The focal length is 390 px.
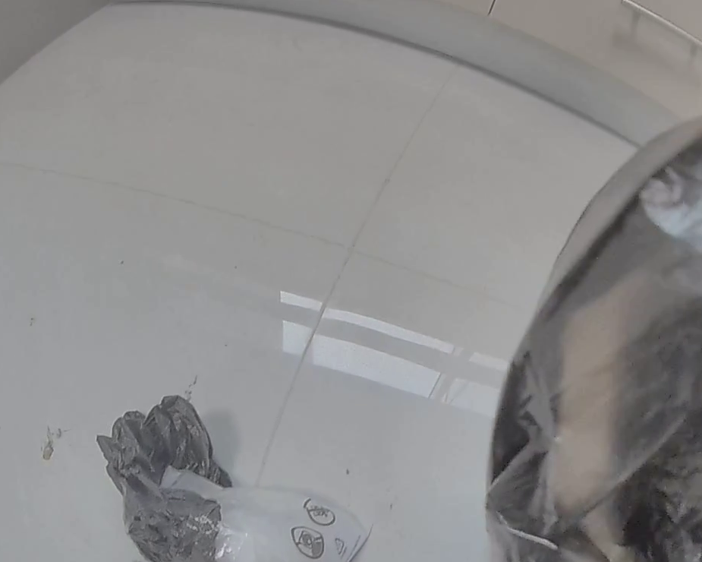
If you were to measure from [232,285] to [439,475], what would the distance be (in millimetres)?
250

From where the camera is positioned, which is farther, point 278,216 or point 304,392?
point 278,216

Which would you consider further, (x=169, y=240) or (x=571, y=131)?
(x=571, y=131)

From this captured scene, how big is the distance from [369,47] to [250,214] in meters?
0.410

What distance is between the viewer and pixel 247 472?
0.943 ft

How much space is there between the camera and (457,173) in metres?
0.487

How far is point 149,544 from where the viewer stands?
193 millimetres

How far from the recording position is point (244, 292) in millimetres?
378

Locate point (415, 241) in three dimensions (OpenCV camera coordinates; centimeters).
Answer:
(6.5, -4.2, 41.9)

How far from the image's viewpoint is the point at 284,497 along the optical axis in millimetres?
244

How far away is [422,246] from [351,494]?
0.831 feet

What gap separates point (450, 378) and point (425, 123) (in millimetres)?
368

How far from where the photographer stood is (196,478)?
0.244 meters

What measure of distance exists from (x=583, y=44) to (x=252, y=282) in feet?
1.799

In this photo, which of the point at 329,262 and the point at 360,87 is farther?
the point at 360,87

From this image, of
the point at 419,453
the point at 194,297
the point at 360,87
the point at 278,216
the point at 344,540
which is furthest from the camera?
the point at 360,87

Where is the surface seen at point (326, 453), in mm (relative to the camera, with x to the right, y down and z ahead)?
(-24, 130, 295)

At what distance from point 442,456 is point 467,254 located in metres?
0.215

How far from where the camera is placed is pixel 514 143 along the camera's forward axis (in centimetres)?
53.9

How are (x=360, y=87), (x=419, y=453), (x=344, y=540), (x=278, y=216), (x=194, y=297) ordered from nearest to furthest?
(x=344, y=540) → (x=419, y=453) → (x=194, y=297) → (x=278, y=216) → (x=360, y=87)

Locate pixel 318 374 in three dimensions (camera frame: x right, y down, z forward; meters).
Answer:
(-0.029, 0.076, 0.333)

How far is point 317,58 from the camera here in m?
0.623

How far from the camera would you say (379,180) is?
468mm
